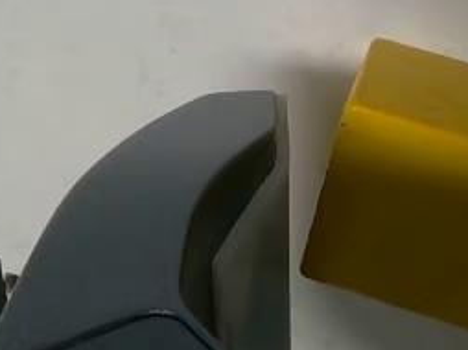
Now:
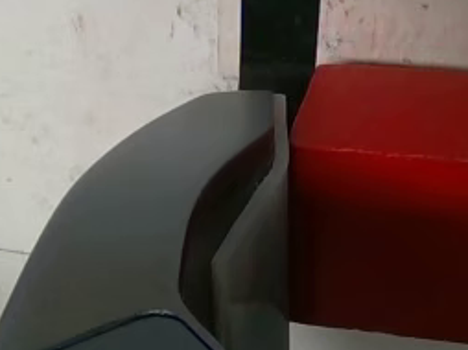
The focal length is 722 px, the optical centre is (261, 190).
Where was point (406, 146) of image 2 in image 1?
moved
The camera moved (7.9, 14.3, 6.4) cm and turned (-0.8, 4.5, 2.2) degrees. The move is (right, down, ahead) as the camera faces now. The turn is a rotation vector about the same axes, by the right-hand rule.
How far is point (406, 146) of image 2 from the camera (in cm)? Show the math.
In image 1: it moved, so can't triangulate
Depth ≈ 11.6 cm
